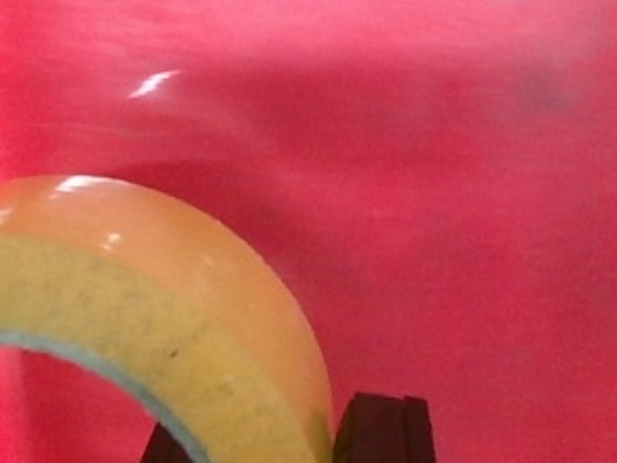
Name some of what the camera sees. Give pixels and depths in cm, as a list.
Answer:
- tape (108, 309): 12.0 cm
- red tray (554, 98): 22.6 cm

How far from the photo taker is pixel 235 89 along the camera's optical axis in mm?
225

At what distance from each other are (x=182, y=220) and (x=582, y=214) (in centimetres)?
13.7

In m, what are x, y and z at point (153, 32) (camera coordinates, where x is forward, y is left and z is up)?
(0.221, 0.042, 0.054)

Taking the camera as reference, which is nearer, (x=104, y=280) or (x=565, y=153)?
(x=104, y=280)

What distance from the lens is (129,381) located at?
0.122m

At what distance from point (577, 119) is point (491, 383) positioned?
0.085 metres

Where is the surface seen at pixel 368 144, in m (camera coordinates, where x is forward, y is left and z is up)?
(0.230, -0.017, 0.025)

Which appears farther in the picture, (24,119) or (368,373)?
(368,373)

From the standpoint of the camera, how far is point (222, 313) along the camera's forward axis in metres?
0.125

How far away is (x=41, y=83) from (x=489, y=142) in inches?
4.94

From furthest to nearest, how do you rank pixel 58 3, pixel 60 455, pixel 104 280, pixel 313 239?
pixel 60 455, pixel 313 239, pixel 58 3, pixel 104 280

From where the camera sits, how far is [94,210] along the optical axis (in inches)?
5.23

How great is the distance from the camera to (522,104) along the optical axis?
226mm

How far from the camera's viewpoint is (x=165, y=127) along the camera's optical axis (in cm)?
22.9

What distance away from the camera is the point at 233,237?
0.152m

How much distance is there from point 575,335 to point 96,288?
17.2cm

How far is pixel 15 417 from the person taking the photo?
0.254 meters
